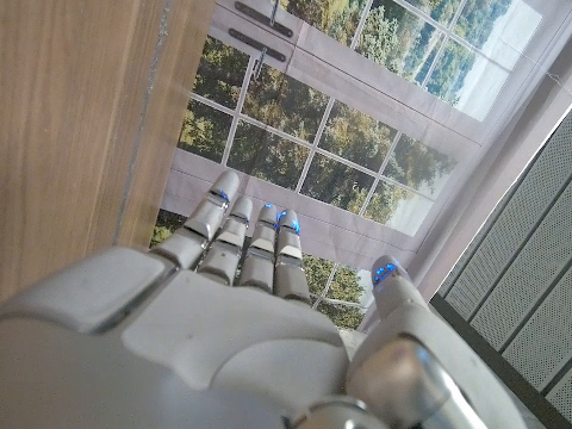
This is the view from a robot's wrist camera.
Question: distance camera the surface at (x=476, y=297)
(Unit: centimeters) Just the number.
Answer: 133.1

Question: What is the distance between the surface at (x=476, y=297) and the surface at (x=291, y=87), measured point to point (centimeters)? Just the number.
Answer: 137.8

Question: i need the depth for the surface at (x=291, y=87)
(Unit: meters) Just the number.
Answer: 0.612

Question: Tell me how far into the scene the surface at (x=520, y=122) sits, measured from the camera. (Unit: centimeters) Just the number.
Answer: 68.6

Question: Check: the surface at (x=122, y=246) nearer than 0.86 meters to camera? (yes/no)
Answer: Yes

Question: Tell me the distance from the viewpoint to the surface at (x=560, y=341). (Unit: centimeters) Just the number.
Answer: 99.7

